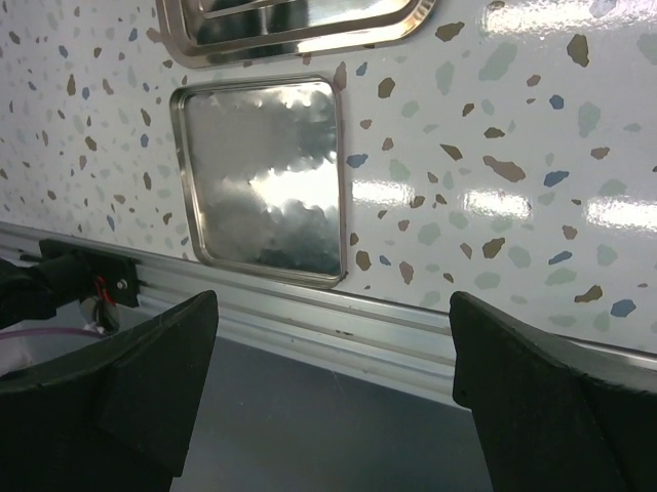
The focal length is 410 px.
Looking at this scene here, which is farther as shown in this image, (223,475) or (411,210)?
(223,475)

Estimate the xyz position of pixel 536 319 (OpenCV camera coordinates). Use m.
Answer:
(0.154, 0.052, 0.310)

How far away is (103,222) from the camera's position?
0.525 m

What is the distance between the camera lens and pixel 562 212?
279 mm

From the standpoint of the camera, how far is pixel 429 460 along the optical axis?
1.305ft

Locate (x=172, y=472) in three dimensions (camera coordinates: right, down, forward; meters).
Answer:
(-0.044, 0.059, 0.108)

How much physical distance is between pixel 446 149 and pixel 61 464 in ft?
0.949

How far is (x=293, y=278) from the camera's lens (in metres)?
0.406

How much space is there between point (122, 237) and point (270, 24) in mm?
334

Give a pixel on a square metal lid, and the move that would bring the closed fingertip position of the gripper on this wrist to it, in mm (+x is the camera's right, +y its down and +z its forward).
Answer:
(262, 173), offset (-69, -93, 234)

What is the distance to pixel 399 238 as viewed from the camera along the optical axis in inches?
13.41

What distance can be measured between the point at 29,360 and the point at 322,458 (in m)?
0.651

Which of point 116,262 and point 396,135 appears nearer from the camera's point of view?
point 396,135

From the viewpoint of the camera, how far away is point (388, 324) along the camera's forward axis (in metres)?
0.372

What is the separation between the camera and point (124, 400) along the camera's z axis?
0.083m

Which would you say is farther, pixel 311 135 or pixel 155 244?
pixel 155 244

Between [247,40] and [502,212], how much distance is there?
0.836 feet

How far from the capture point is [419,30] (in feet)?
0.926
